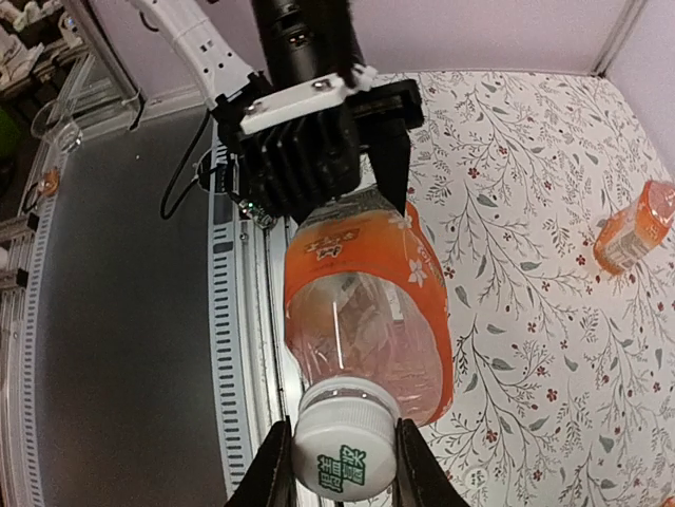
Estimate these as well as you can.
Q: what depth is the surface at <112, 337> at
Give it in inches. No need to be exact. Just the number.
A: 17
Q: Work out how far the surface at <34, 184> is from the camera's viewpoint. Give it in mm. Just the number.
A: 539
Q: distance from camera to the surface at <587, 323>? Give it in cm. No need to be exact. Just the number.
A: 40
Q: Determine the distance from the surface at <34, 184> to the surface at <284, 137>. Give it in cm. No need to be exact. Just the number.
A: 75
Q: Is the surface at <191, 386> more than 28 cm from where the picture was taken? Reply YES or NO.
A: YES
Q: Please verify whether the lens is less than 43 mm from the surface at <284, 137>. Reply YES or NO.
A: NO
